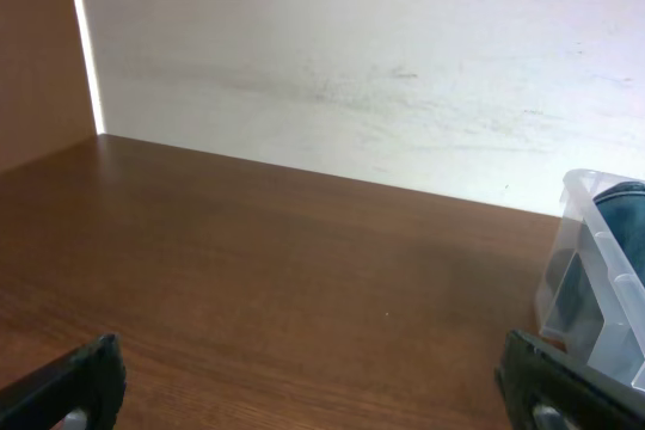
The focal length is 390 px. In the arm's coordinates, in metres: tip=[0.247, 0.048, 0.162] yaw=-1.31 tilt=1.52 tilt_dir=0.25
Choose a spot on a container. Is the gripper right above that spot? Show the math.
Container: at (604, 321)
Where the gripper would land: below the image
Offset right in the image ~ 0.199 m
Offset up in the image ~ 0.118 m
Image right, in the arm's axes = (cos(yaw), sin(yaw)) = (cos(-1.31), sin(-1.31)) = (0.258, -0.966)
Image up, in the arm's axes = (-sin(yaw), cos(yaw)) = (0.966, 0.258)
Move = offset right * image right + offset up * image up = 0.199 * (0.258, -0.966) + 0.118 * (0.966, 0.258) = (0.165, -0.162) m
Target = tip + move = (0.247, 0.048) + (0.165, -0.162) = (0.412, -0.114) m
Distance to move = sqrt(0.165**2 + (-0.162)**2) = 0.231 m
Lined up (within 0.02 m)? 0.231 >= 0.02, so no
